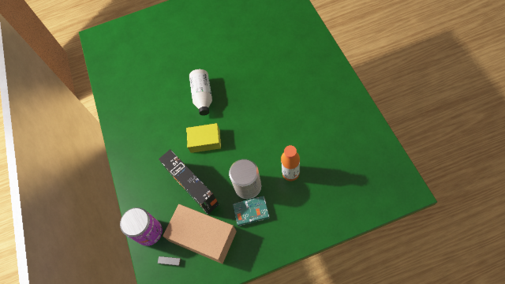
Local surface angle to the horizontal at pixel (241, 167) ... 0 degrees
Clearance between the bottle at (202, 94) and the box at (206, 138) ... 46 mm
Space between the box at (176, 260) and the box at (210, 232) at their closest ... 28 mm
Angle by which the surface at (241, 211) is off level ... 0 degrees
